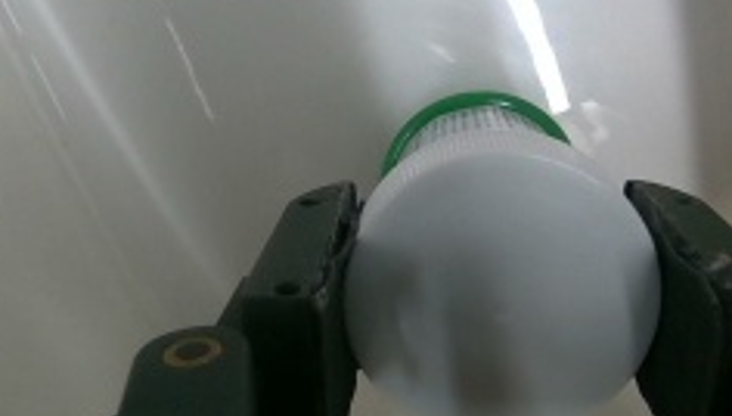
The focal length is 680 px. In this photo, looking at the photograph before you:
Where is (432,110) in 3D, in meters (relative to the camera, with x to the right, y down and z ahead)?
(0.015, -0.021, 0.143)

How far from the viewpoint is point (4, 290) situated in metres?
0.159

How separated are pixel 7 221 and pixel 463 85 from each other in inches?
4.04

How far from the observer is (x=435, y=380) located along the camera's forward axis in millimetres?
87

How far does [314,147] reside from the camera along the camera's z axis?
14.8cm

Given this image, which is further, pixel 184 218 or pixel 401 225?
pixel 184 218

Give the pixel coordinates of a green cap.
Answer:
(482, 100)

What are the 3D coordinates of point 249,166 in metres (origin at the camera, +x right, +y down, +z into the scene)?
(-0.025, -0.009, 0.150)

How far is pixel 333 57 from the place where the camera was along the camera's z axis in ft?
0.462

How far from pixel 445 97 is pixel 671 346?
0.079m

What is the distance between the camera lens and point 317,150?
0.148 meters

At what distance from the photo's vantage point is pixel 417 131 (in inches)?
5.56

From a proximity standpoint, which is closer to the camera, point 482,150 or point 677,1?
point 482,150

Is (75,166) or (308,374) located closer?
(308,374)

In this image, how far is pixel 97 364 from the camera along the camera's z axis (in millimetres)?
168

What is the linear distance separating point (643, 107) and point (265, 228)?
0.089 metres

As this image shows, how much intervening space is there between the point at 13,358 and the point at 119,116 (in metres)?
0.065

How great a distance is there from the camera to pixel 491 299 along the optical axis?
0.084 meters
